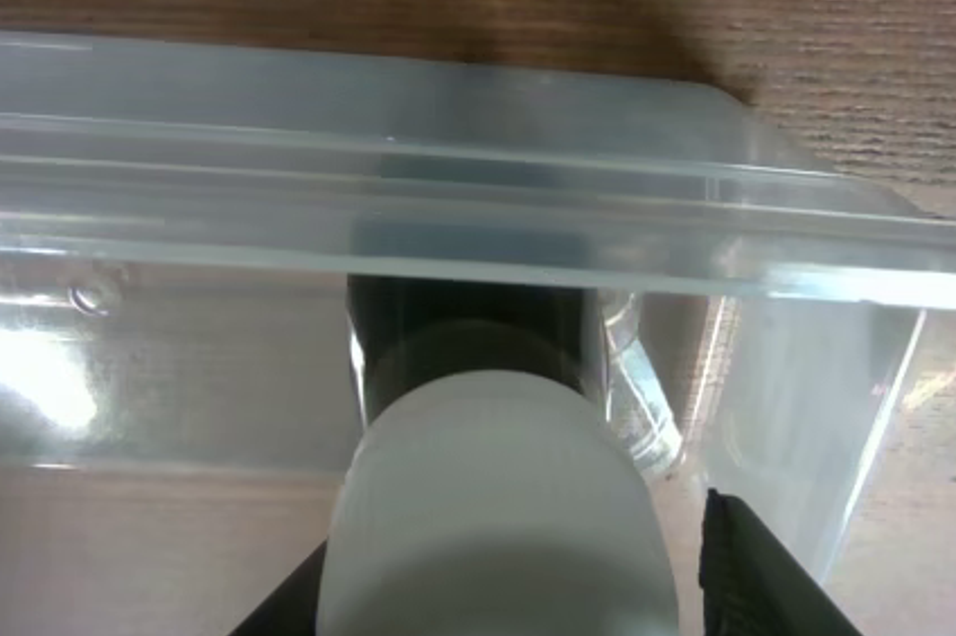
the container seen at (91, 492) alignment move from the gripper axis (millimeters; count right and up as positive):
[-120, -69]
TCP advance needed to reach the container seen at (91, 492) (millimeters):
87
